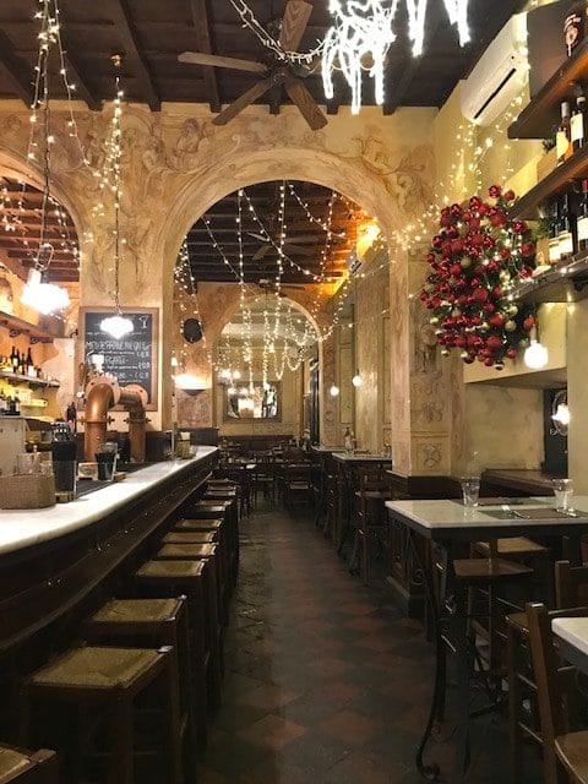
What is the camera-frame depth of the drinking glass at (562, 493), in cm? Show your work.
Edge pixels: (562, 478), (565, 512)
Actual size parallel to the image plane ≈ 16.0 cm
Apparent size = sqrt((565 - 562)^2 + (512 - 478)^2) = 34 px
Focal length ≈ 650 px
Distance from the camera = focal length * actual size / apparent size = 650 * 16.0 / 34 = 305.9 cm
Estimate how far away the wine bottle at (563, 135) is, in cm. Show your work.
Edge pixels: (563, 101), (563, 160)
Actual size parallel to the image plane ≈ 28.1 cm
Apparent size = 160 - 101 = 59 px
Distance from the camera = focal length * actual size / apparent size = 650 * 28.1 / 59 = 309.6 cm
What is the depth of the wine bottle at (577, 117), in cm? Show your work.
Edge pixels: (579, 86), (579, 148)
Actual size parallel to the image plane ≈ 28.6 cm
Apparent size = 148 - 86 = 62 px
Distance from the camera = focal length * actual size / apparent size = 650 * 28.6 / 62 = 299.8 cm
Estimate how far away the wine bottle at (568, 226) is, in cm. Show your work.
Edge pixels: (567, 194), (567, 257)
Actual size parallel to the image plane ≈ 31.0 cm
Apparent size = 257 - 194 = 63 px
Distance from the camera = focal length * actual size / apparent size = 650 * 31.0 / 63 = 319.8 cm
